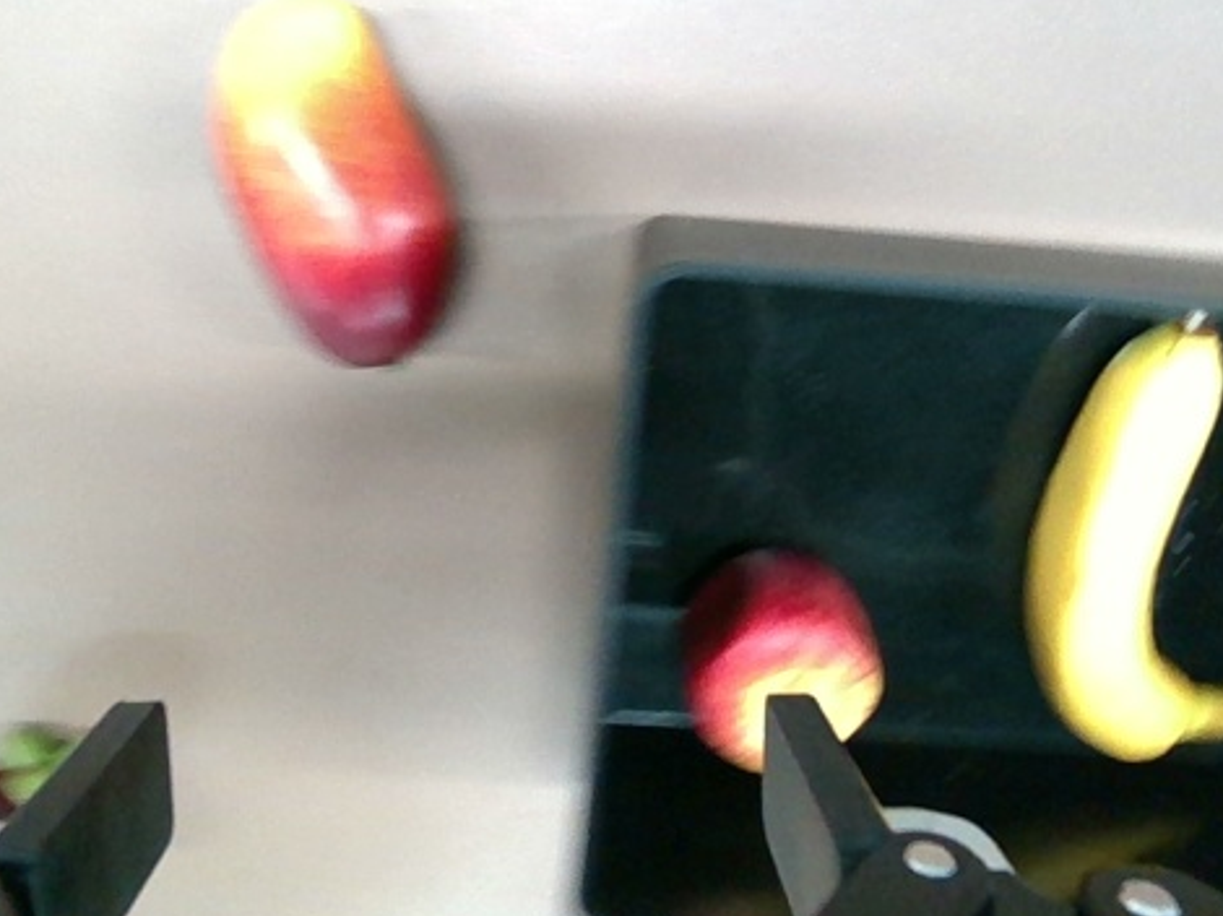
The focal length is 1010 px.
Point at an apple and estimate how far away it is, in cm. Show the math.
Pixel: (774, 625)
Edges: (684, 686), (867, 618)
Size in the image = sqrt((867 - 684)^2 + (686 - 618)^2) = 195 px
Actual size: about 7.1 cm
Depth = focal length * actual size / size in the image = 1010 * 7.1 / 195 = 36.8 cm
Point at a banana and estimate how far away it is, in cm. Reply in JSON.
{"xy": [1115, 690], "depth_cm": 38.2}
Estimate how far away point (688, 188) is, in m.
0.360
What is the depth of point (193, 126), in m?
0.353
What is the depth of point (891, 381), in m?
0.383
